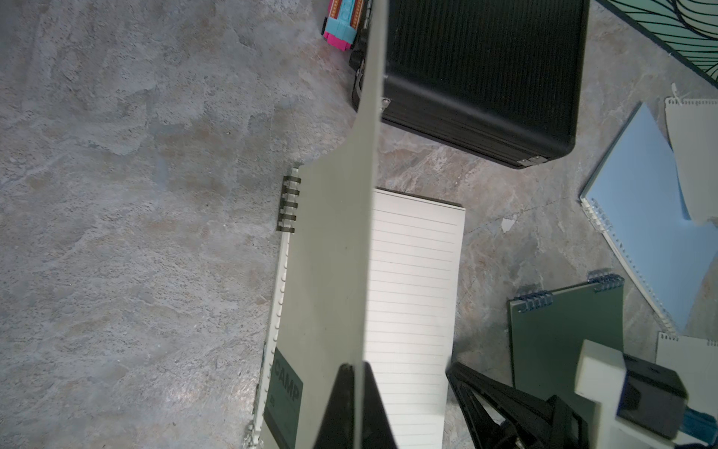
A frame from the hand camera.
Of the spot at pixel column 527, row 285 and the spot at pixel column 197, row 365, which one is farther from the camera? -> The spot at pixel column 527, row 285
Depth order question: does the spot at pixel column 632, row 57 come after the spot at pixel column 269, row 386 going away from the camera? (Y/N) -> Y
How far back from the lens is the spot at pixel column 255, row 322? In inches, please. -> 8.3 inches
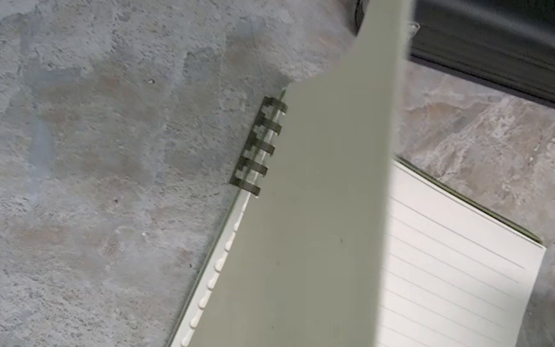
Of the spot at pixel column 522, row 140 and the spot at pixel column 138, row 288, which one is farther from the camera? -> The spot at pixel column 522, row 140
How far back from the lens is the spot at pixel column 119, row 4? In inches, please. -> 9.4 inches
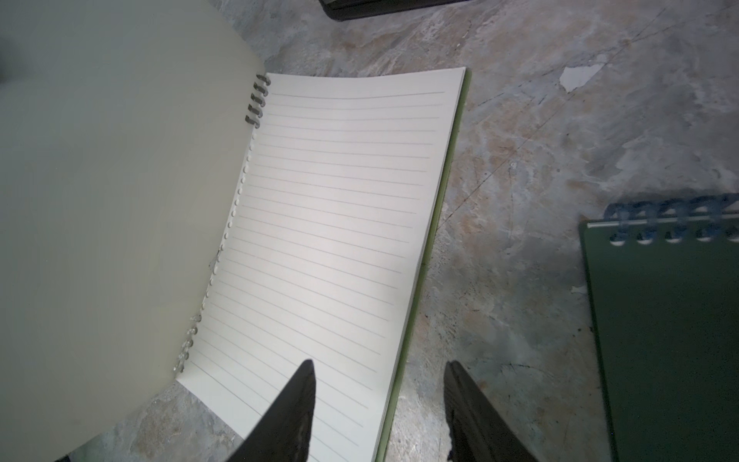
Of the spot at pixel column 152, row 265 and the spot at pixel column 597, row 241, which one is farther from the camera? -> The spot at pixel column 152, row 265
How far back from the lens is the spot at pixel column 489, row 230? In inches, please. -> 5.9 inches
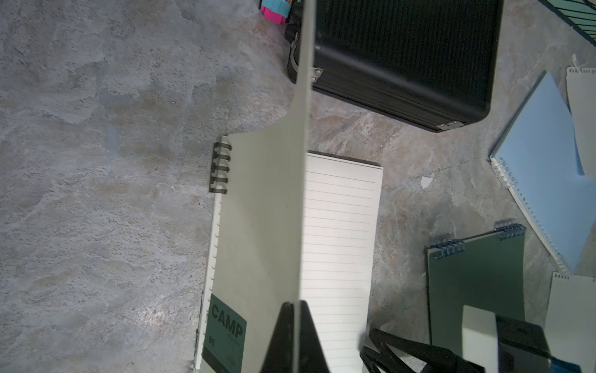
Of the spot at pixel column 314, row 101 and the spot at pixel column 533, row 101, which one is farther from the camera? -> The spot at pixel column 533, row 101
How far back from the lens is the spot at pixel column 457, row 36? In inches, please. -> 7.9 inches
